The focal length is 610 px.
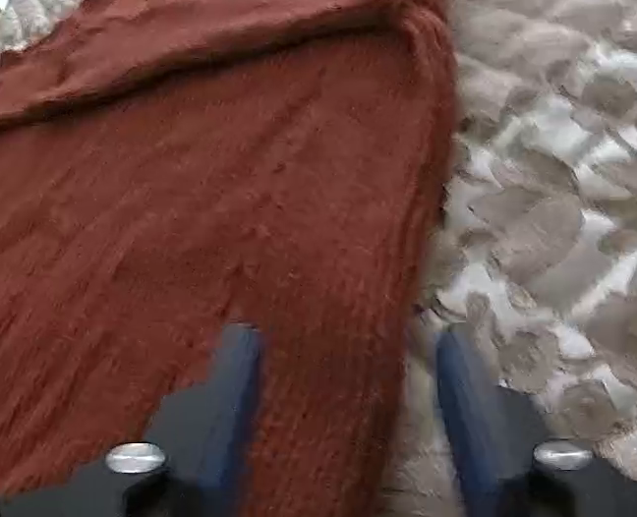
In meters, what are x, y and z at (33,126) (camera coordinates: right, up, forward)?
(-0.166, 0.073, 0.319)

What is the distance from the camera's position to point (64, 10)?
503 millimetres

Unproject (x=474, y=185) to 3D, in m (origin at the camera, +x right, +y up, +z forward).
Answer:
(0.045, 0.021, 0.171)

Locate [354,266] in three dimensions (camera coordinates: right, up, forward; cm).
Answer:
(0.9, -0.2, 15.5)

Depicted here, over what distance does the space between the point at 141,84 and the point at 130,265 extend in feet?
0.40

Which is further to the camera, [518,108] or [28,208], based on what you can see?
[28,208]

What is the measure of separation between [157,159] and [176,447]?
17.0 cm

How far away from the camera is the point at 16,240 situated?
0.25 m

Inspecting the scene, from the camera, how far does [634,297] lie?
0.424 feet

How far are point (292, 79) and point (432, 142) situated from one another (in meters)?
0.08

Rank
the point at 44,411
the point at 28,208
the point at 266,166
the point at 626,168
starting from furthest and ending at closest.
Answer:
the point at 28,208 > the point at 266,166 > the point at 44,411 > the point at 626,168

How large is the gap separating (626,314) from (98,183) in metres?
0.21

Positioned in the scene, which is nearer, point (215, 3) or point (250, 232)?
point (250, 232)

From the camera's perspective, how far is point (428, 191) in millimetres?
166

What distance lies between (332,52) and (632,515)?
0.666 ft

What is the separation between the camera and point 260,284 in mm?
168

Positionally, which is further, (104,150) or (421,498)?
(104,150)

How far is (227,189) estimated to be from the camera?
20.2 cm

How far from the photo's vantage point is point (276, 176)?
195mm

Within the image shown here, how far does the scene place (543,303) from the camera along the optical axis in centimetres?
14.0

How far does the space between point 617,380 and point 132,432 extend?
12.2cm

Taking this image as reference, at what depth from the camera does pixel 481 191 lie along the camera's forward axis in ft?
0.55

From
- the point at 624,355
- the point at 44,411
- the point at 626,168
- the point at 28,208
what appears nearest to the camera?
the point at 624,355
